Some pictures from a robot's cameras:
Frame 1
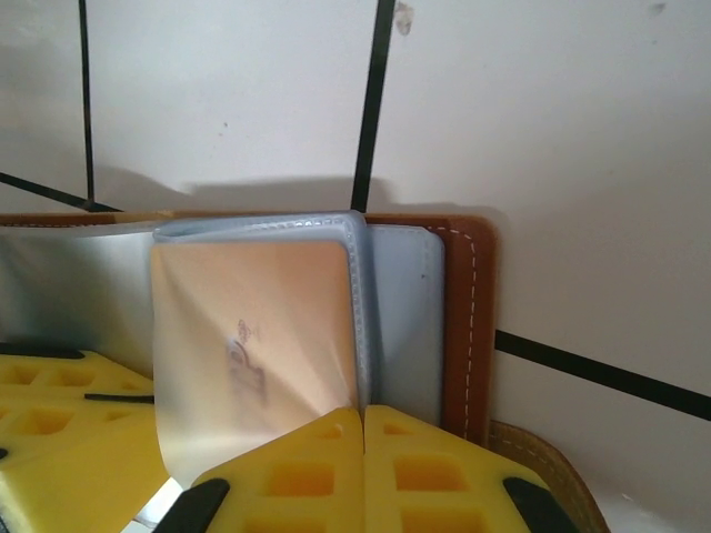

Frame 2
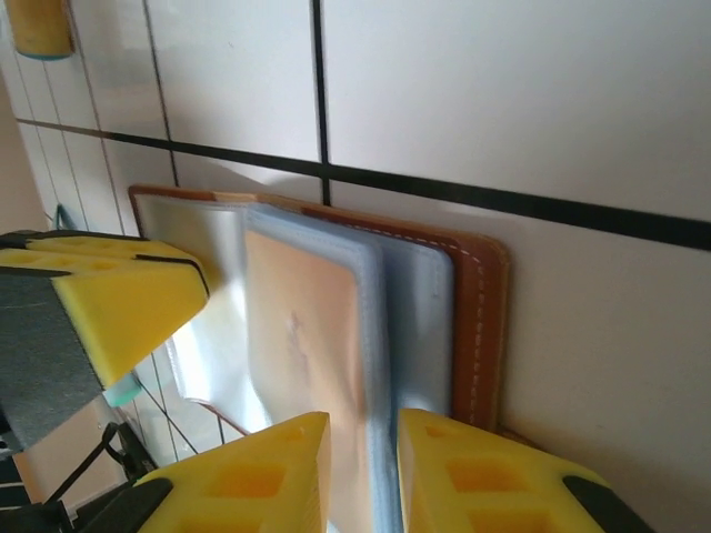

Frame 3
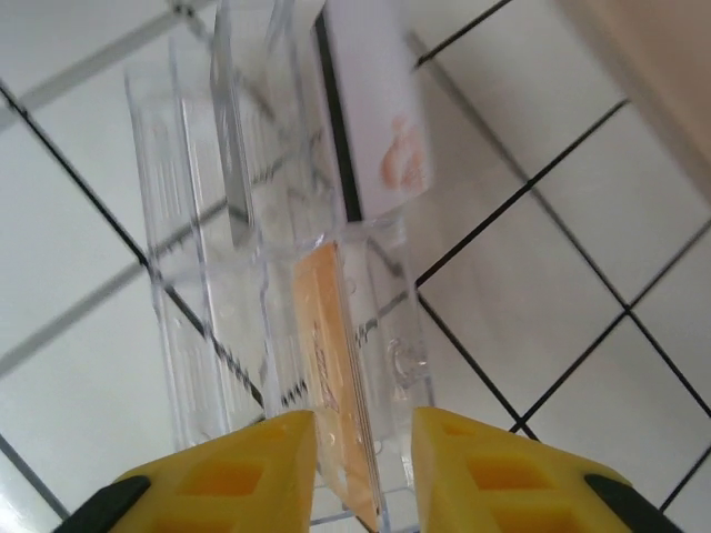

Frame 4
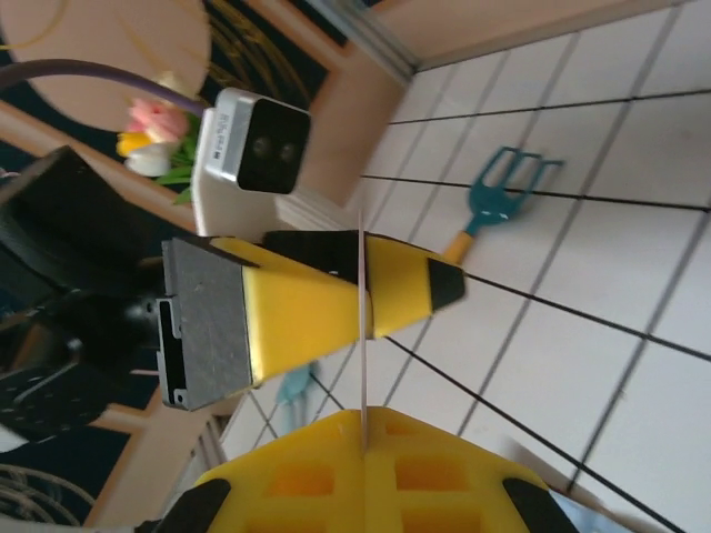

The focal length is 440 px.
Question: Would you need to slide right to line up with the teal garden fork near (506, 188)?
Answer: Yes

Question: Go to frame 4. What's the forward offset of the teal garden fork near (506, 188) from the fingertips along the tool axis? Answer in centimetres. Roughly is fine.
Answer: 38 centimetres

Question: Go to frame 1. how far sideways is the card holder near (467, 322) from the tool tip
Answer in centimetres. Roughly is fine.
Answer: Right: 2 centimetres

